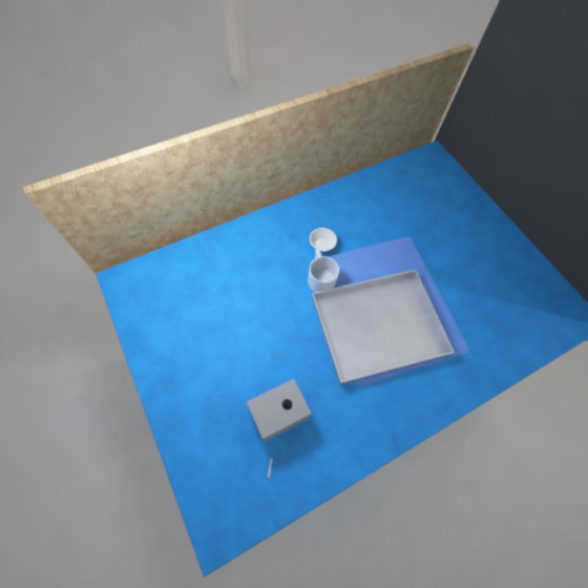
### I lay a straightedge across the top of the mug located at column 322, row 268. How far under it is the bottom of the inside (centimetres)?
around 6 centimeters

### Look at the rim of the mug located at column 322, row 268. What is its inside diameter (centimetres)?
around 7 centimeters

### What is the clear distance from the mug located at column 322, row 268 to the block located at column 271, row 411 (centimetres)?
around 26 centimeters

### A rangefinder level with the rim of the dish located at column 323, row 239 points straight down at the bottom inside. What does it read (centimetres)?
around 3 centimeters

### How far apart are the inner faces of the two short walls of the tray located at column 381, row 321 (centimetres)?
around 29 centimeters

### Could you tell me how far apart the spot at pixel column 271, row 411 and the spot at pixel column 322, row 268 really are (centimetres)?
around 42 centimeters

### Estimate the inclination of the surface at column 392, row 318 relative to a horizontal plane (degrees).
around 0 degrees

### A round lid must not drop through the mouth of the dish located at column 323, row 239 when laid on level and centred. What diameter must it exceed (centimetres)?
around 7 centimeters

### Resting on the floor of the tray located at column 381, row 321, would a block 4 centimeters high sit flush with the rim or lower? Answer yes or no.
no

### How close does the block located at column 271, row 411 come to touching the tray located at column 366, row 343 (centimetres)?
around 10 centimeters

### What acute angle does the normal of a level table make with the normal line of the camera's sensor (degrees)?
around 26 degrees

